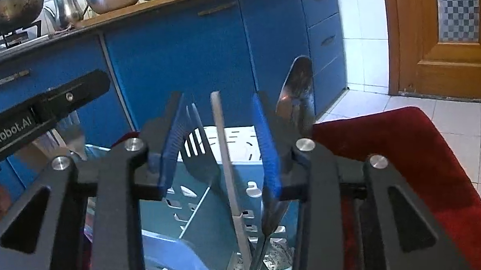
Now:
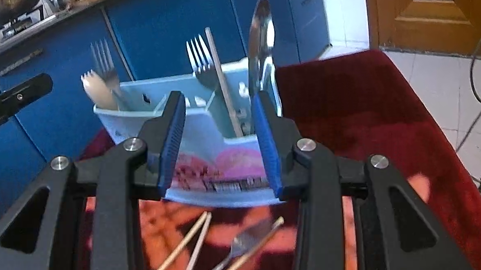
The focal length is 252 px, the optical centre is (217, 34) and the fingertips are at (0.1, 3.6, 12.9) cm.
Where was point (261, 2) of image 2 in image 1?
[298, 65]
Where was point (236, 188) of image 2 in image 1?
out of view
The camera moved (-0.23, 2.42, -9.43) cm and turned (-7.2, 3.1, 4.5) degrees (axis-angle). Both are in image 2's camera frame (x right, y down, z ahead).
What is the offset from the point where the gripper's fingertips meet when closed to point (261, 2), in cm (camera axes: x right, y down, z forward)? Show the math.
Same point in image 1: (298, 65)
Lens distortion: small
Corrected for the turn = (298, 65) rotated by (7.2, -3.1, -4.5) degrees = (284, 27)
Shift in y = 27 - 2 = 25 px
Pixels from centre = 27 - 34 = -7 px
Depth = (focal length · move down - pixels from centre · move ahead) / shift = (252 · 2.42 - (-7) · (-9.43)) / 25 = (609.84 - 66.01) / 25 = 543.83 / 25 = 21.8 cm
Right of the camera ≈ 3.9 cm
Down from the camera ≈ -2.9 cm
Offset = (right, down, depth) - fingertips = (3.9, -2.9, 21.8) - (0.1, 3.6, 12.9) = (3.8, -6.5, 8.9) cm
Between the fingers? no
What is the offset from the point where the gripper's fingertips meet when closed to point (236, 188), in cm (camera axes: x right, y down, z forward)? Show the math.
Same point in image 1: out of view, so can't triangulate
Depth ≈ 22.3 cm
Right of the camera ≈ 1.9 cm
Down from the camera ≈ 15.7 cm
Offset = (right, down, depth) - fingertips = (1.9, 15.7, 22.3) - (0.1, 3.6, 12.9) = (1.8, 12.1, 9.4) cm
Between the fingers? no
